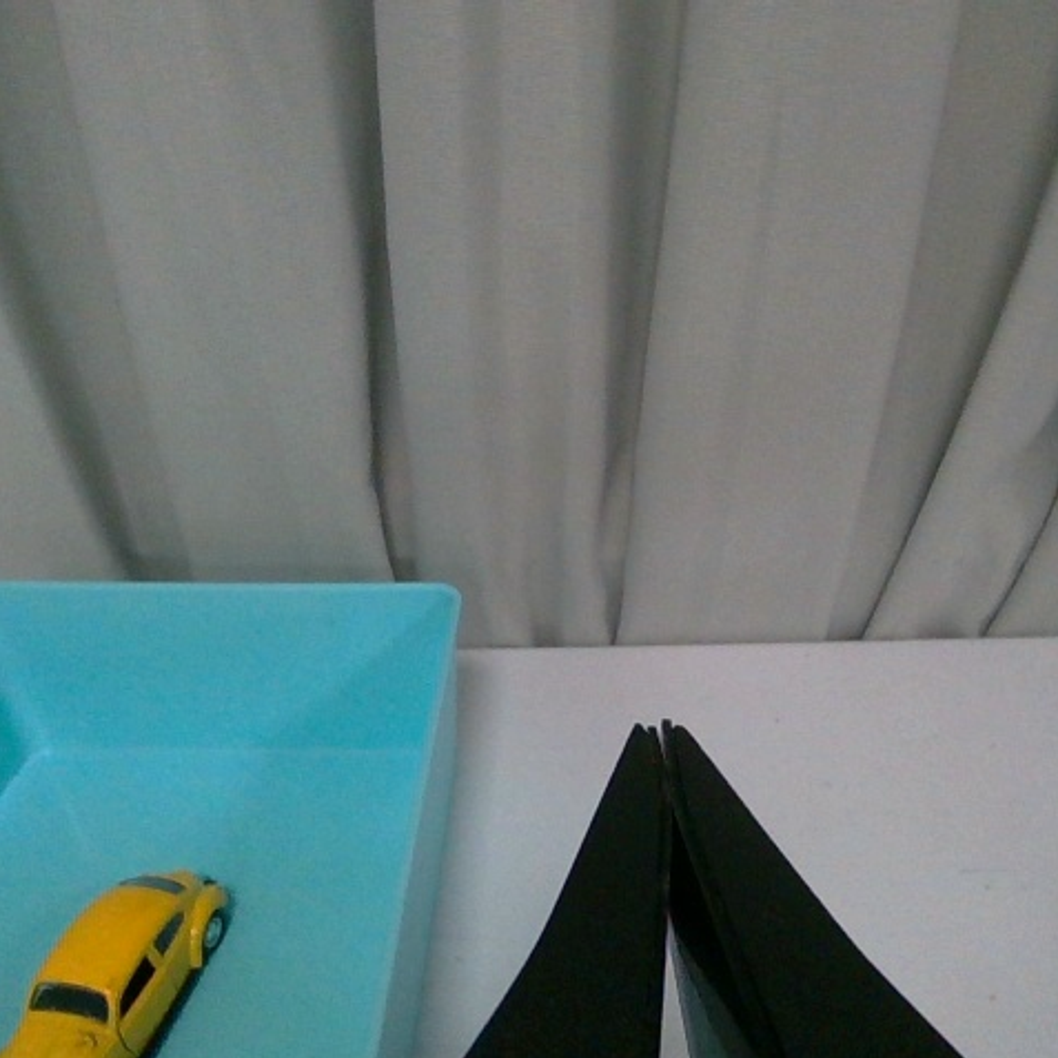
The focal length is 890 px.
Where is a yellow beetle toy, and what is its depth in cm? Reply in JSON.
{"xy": [116, 970], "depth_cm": 30.0}
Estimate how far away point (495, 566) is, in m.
0.480
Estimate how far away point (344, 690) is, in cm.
42.9
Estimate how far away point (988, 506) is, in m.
0.471
